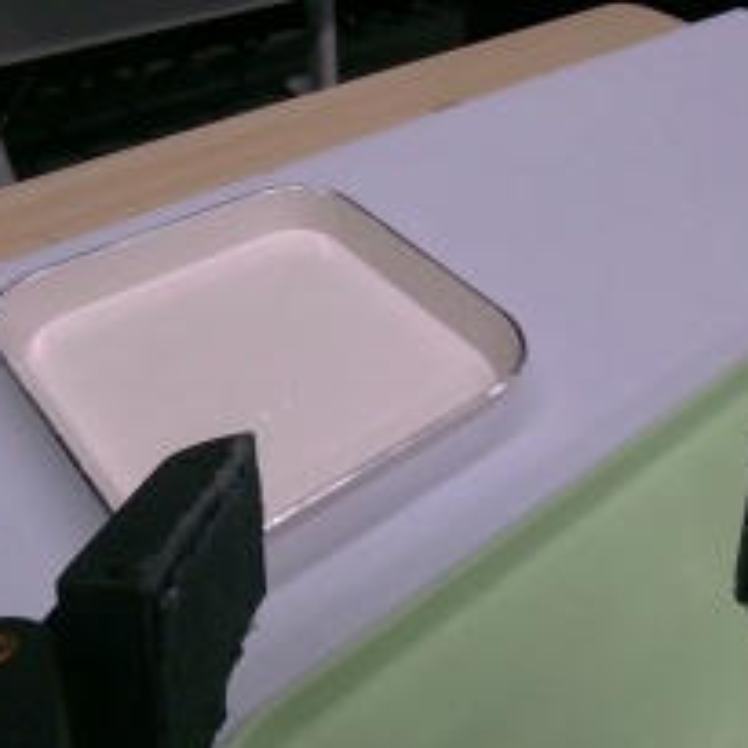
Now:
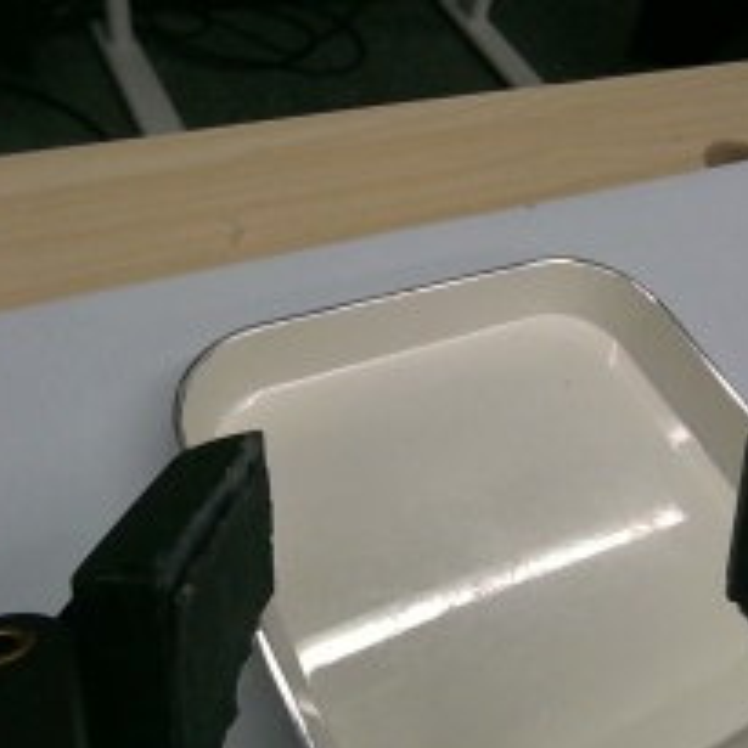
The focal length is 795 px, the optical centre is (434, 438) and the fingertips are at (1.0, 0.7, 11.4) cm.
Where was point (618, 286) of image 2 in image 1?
[329, 200]
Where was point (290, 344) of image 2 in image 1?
[65, 283]
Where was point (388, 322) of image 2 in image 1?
[145, 257]
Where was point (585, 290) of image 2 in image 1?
[304, 207]
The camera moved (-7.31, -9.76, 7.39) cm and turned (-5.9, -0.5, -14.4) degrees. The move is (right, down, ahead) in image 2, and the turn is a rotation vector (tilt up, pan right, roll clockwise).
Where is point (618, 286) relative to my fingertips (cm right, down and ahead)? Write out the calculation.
In image 1: (329, 200)
Lens distortion: small
Corrected for the turn = (329, 200) rotated by (5.9, 0.5, 14.4) degrees = (407, 90)
Shift in x = 407 - 618 = -211 px
Pixels from centre = 407 - 434 = -27 px
Depth = (focal length * move right - pixels from centre * move ahead) / shift = (795 * (-7.31) - (-27) * 7.39) / (-211) = (-5811.45 - (-199.53)) / (-211) = -5611.92 / (-211) = 26.6 cm
Right of the camera = (x - centre x) * depth / focal length = (618 - 434) * 26.6 / 795 = 6.2 cm
Down from the camera = (y - centre y) * depth / focal length = (286 - 438) * 26.6 / 795 = -5.1 cm
From the fingertips = (right, down, depth) - fingertips = (6.2, -5.1, 26.6) - (1.0, 0.7, 11.4) = (5.2, -5.8, 15.2) cm
Would the fingertips close on that exact spot? no
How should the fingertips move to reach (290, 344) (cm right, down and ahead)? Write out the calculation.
In image 1: (65, 283)
Lens distortion: small
Corrected for the turn = (65, 283) rotated by (5.9, 0.5, 14.4) degrees = (124, 108)
Shift in y = 108 - 344 = -236 px
Pixels from centre = 108 - 438 = -330 px
Depth = (focal length * move down - pixels from centre * move ahead) / shift = (795 * (-9.76) - (-330) * 7.39) / (-236) = (-7759.2 - (-2438.7)) / (-236) = -5320.5 / (-236) = 22.5 cm
Right of the camera = (x - centre x) * depth / focal length = (290 - 434) * 22.5 / 795 = -4.1 cm
Down from the camera = (y - centre y) * depth / focal length = (344 - 438) * 22.5 / 795 = -2.7 cm
From the fingertips = (right, down, depth) - fingertips = (-4.1, -2.7, 22.5) - (1.0, 0.7, 11.4) = (-5.1, -3.4, 11.1) cm
Would the fingertips close on that exact spot? no
